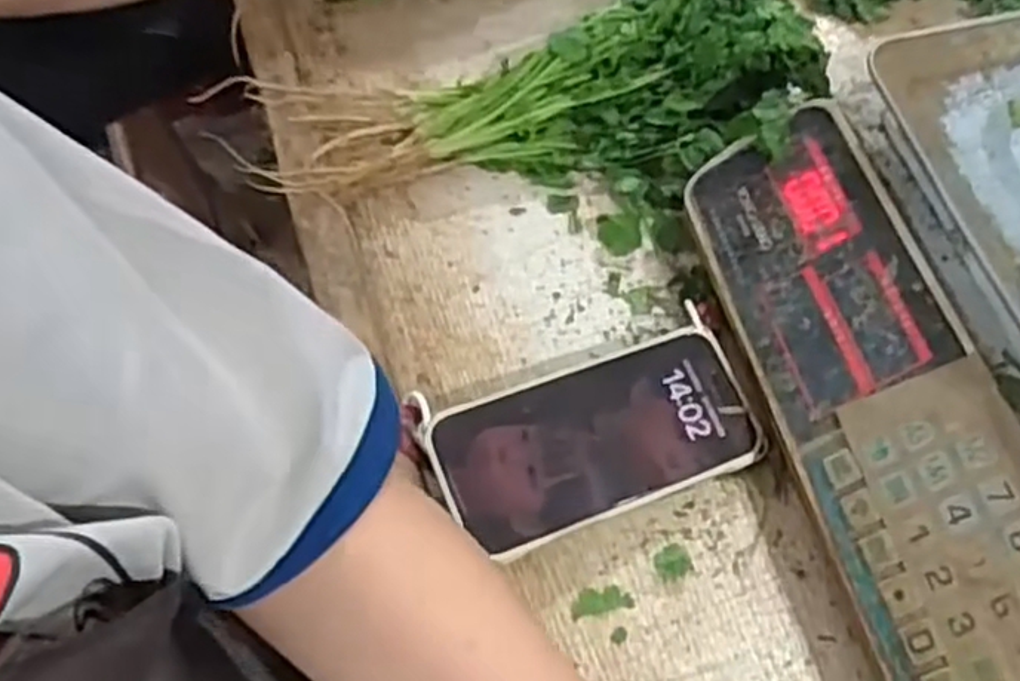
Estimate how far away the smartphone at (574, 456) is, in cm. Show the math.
Edge pixels: (445, 494), (736, 383)
Actual span across the line of sight ≈ 16.1 cm
Span in the image = √((736 - 445)² + (494 - 383)²) = 311 px
Focal length ≈ 980 px
Distance from the camera = focal length × actual span / span in the image = 980 × 16.1 / 311 = 50.7 cm
